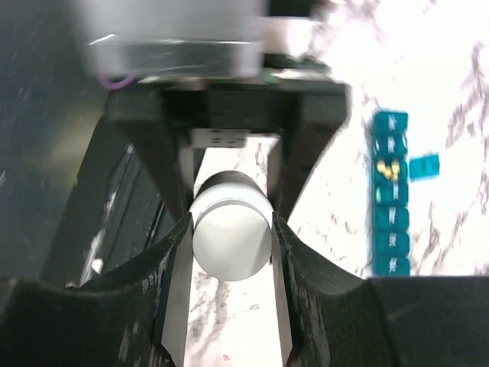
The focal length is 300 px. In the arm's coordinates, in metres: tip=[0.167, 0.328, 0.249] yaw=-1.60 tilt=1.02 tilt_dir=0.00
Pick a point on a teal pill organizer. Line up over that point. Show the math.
Teal pill organizer: pixel (390, 227)
Going straight down, the gripper lands at: (234, 224)
Gap right in the picture ≈ 0.164 m
Gap up in the picture ≈ -0.002 m
Picture right, in the arm's axes = (cos(yaw), sin(yaw)) = (cos(-1.60), sin(-1.60)) = (-0.029, -1.000)
Picture up, in the arm's axes = (-sin(yaw), cos(yaw)) = (1.000, -0.029)
Move = gap right × picture right + gap up × picture up = 0.164 × (-0.029, -1.000) + (-0.002) × (1.000, -0.029) = (-0.007, -0.164) m
Target = tip + move = (0.167, 0.328) + (-0.007, -0.164) = (0.160, 0.164) m
Length of the move = √((-0.007)² + (-0.164)²) = 0.164 m
Already lined up (within 0.02 m)? 0.164 ≥ 0.02, so no
